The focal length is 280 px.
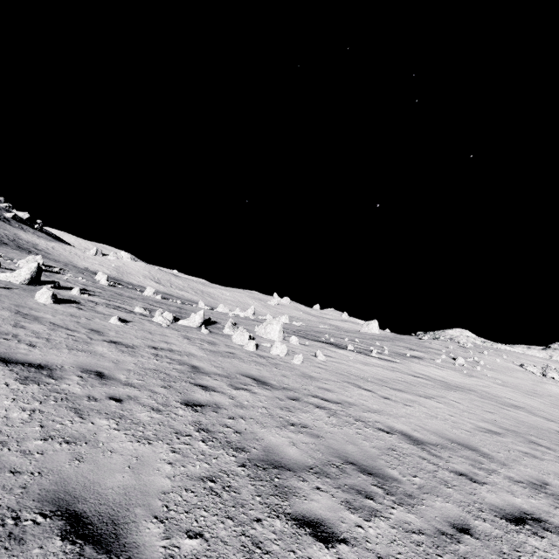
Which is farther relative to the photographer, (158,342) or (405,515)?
(158,342)

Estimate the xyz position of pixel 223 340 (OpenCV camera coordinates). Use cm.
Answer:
(-257, 276, 1273)

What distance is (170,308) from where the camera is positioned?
20.5 m

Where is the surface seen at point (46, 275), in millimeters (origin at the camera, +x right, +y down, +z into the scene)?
(-19090, -322, 22922)

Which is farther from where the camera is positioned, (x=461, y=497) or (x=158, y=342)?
(x=158, y=342)

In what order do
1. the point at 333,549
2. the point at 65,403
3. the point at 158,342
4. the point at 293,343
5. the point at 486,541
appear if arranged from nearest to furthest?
the point at 333,549 < the point at 486,541 < the point at 65,403 < the point at 158,342 < the point at 293,343

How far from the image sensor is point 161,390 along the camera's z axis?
5949 millimetres

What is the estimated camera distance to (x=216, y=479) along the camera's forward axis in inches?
145

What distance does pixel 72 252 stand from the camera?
69812 mm

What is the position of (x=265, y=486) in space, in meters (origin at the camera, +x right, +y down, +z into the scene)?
(-0.18, 2.82, 3.79)

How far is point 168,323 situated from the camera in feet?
45.2

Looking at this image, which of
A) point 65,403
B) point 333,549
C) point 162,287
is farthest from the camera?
point 162,287

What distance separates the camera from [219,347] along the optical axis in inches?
446

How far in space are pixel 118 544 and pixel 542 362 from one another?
142 ft

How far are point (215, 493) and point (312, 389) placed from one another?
5.53m

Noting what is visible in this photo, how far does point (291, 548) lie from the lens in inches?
116

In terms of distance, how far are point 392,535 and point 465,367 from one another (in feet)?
75.8

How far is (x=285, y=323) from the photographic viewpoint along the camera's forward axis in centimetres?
2908

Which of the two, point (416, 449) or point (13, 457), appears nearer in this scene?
point (13, 457)

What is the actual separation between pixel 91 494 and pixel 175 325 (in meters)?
11.3

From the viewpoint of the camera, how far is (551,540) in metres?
4.23

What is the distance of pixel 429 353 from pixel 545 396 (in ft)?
24.7

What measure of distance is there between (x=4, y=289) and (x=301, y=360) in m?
13.7
